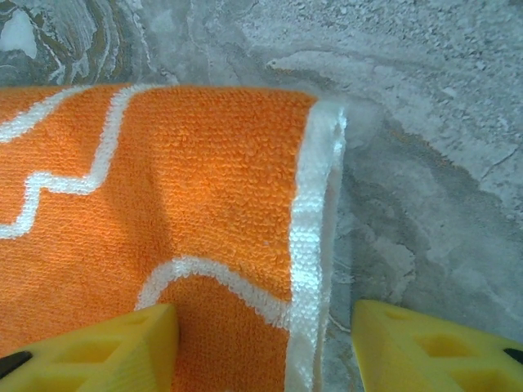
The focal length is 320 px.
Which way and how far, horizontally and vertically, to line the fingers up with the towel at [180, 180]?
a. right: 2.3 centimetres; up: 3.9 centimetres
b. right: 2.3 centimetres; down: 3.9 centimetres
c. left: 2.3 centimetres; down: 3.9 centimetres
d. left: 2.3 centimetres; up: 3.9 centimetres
d. left: 2.3 centimetres; up: 3.9 centimetres
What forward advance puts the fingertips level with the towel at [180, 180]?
1.1 centimetres.
